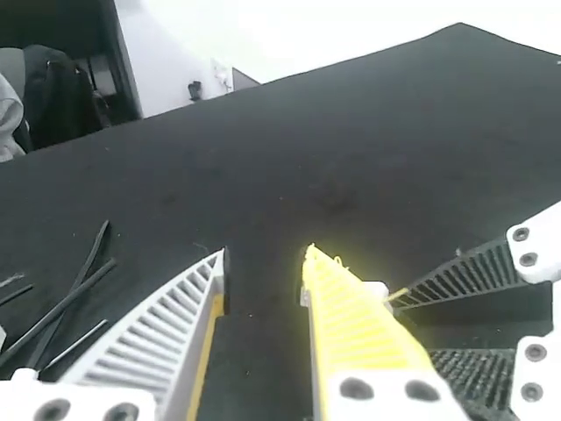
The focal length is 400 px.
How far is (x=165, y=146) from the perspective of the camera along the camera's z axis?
0.486 metres

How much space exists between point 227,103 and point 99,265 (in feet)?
1.124

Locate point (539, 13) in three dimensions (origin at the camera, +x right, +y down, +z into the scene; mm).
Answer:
(500, -357, 737)

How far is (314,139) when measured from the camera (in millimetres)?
475

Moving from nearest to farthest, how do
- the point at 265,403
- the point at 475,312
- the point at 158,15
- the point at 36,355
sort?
the point at 475,312
the point at 265,403
the point at 36,355
the point at 158,15

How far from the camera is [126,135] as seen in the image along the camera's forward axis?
52.0 cm

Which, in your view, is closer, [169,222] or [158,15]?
[169,222]

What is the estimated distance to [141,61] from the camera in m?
1.614

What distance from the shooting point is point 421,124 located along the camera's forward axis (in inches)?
19.15

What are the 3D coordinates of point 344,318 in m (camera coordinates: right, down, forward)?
(0.017, 0.026, 0.094)

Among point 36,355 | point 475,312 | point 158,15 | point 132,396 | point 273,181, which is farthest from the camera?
point 158,15

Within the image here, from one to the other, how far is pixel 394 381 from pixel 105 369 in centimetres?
5.6

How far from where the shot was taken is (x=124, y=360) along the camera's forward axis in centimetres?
8.2

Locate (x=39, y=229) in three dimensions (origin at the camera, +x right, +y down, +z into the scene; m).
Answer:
(-0.212, 0.022, 0.367)

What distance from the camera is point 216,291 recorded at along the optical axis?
112 mm

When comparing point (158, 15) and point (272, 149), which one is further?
point (158, 15)

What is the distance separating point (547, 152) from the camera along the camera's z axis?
416mm

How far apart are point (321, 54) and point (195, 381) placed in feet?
3.849

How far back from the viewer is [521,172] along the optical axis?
15.31 inches

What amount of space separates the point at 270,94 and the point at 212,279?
529 mm

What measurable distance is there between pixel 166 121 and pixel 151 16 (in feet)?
3.974

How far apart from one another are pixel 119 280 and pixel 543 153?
42.7 cm

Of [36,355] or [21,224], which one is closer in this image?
[36,355]
